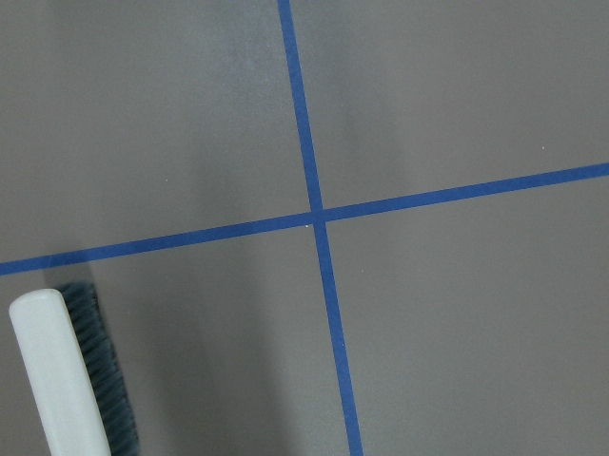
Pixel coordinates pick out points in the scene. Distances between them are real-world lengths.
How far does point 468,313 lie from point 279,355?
152mm

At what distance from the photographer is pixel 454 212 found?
347 mm

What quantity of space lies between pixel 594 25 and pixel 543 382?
0.286 meters

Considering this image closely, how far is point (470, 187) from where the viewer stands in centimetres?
34.7

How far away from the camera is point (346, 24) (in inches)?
13.94

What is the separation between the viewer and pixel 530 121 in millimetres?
347

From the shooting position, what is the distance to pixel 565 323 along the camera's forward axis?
1.121 ft

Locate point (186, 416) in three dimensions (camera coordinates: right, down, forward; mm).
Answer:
(-94, 150, 347)

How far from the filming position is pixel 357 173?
0.349 metres

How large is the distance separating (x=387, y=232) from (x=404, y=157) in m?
0.061

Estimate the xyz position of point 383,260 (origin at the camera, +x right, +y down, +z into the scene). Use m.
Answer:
(0.061, 0.027, 0.347)

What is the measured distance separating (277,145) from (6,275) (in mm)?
243

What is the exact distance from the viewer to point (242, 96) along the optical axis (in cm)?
35.4

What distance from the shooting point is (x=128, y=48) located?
0.358 meters

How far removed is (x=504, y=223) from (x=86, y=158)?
0.338m

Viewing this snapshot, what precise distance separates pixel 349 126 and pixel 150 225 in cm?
17.8

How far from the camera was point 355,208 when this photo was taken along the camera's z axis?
34.9 centimetres

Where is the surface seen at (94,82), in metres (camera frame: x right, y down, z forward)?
(-0.172, -0.118, 0.357)
